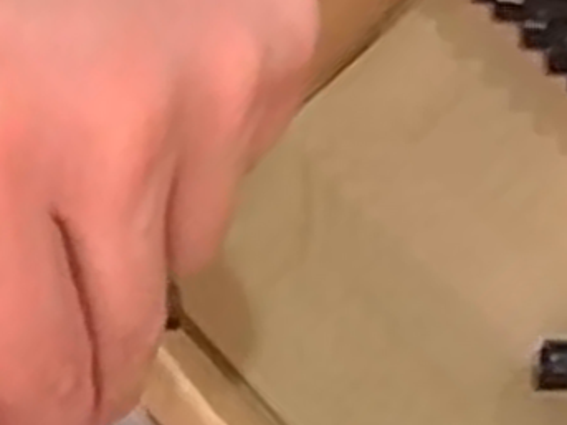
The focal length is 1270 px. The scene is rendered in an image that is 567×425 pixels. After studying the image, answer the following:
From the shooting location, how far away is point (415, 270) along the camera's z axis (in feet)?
1.618

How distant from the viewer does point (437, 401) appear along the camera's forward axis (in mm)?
482

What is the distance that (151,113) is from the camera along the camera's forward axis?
207mm

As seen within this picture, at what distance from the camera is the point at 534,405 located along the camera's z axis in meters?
0.482

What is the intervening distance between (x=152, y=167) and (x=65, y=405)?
51 mm

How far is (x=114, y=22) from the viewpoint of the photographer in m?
0.208

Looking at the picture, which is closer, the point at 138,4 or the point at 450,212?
the point at 138,4

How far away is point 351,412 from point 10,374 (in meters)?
0.271

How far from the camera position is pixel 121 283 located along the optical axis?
231 millimetres

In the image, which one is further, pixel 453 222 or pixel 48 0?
pixel 453 222

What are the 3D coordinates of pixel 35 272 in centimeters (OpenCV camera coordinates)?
(-4.2, 1.0, 21.4)

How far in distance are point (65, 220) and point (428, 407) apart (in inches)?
11.48

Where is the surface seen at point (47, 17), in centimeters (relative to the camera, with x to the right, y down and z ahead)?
(-3.8, -3.1, 20.4)

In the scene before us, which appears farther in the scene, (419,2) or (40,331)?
(419,2)

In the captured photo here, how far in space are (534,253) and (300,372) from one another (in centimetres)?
10.2

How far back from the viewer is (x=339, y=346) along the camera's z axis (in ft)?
1.593

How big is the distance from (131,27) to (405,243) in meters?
0.298

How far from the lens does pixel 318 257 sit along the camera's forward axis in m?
0.492

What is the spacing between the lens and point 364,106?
51.0 centimetres

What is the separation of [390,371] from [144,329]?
252 millimetres

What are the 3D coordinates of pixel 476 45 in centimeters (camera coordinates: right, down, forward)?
(7.8, -6.8, 51.8)
